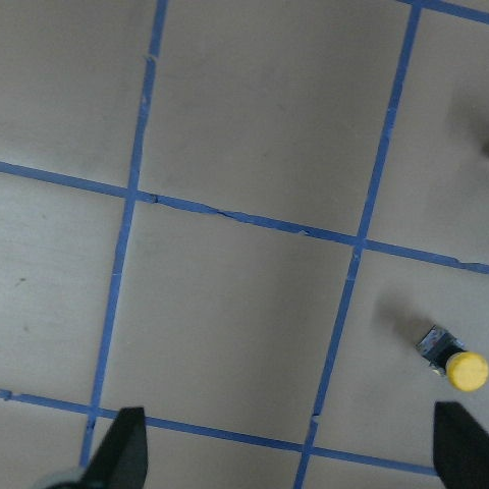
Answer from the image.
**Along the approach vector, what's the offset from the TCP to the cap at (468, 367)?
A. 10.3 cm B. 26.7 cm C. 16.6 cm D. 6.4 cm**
B. 26.7 cm

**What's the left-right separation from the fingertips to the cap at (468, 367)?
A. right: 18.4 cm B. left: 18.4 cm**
A. right: 18.4 cm

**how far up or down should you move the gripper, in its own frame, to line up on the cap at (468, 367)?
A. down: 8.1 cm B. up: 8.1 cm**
A. down: 8.1 cm

